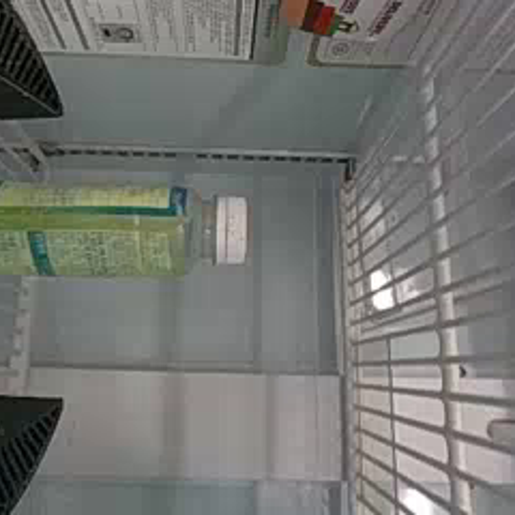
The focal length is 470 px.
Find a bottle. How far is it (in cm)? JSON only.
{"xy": [7, 228], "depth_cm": 25.1}
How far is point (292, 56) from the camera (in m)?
0.29
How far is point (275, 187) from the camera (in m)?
0.44
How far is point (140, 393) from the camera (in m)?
0.39
